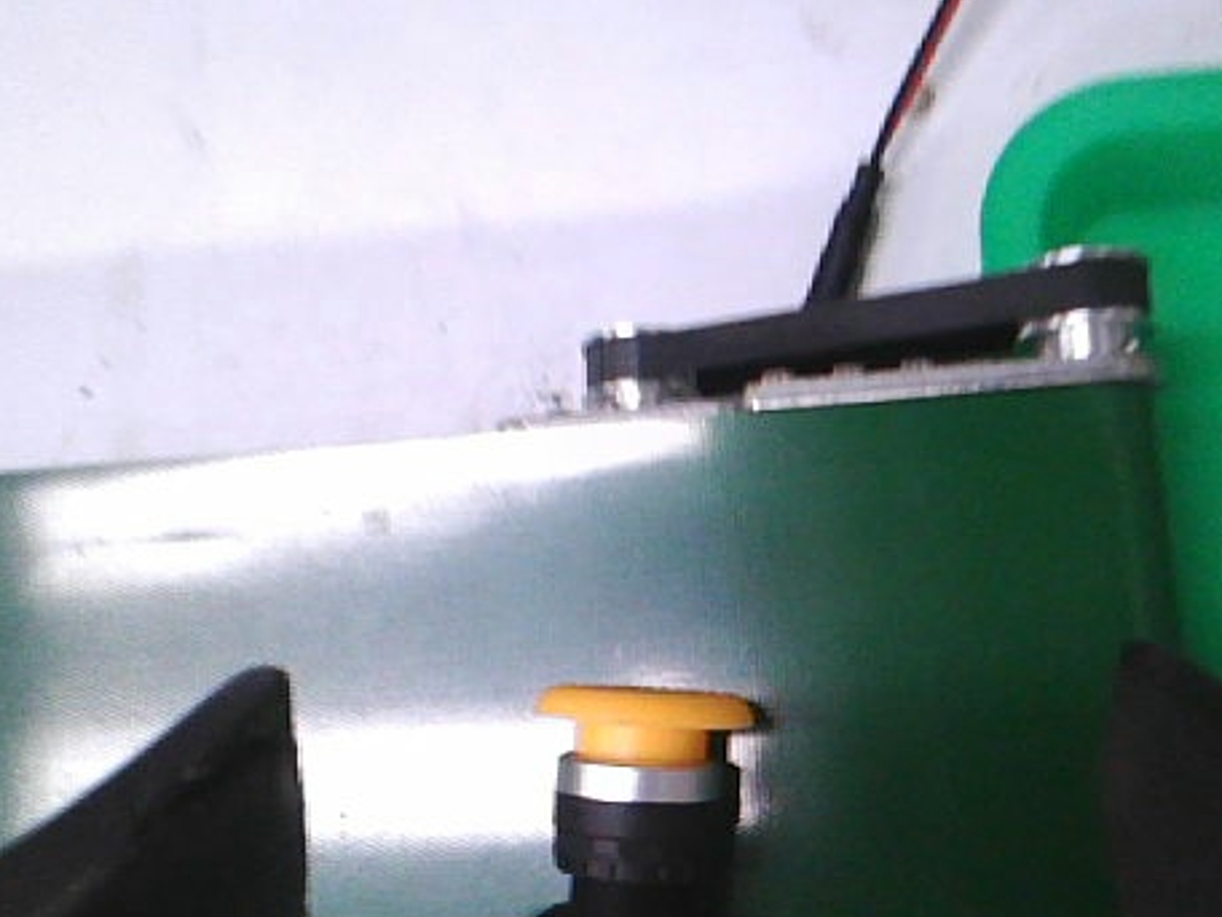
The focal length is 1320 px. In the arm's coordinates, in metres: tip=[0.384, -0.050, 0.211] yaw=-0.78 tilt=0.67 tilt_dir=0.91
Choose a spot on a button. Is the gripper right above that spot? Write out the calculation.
Button: pixel (644, 845)
Where the gripper would land: (796, 791)
Gap right in the picture ≈ -0.025 m
Gap up in the picture ≈ -0.009 m
Picture right, in the arm's axes = (cos(yaw), sin(yaw)) = (cos(-0.78), sin(-0.78)) = (0.711, -0.703)
Picture up, in the arm's axes = (-sin(yaw), cos(yaw)) = (0.703, 0.711)
Move = gap right × picture right + gap up × picture up = -0.025 × (0.711, -0.703) + (-0.009) × (0.703, 0.711) = (-0.024, 0.011) m
New position = tip + move = (0.384, -0.050) + (-0.024, 0.011) = (0.360, -0.039) m
Distance to move = √((-0.024)² + 0.011²) = 0.026 m
Lined up (within 0.02 m)? 0.026 ≥ 0.02, so no
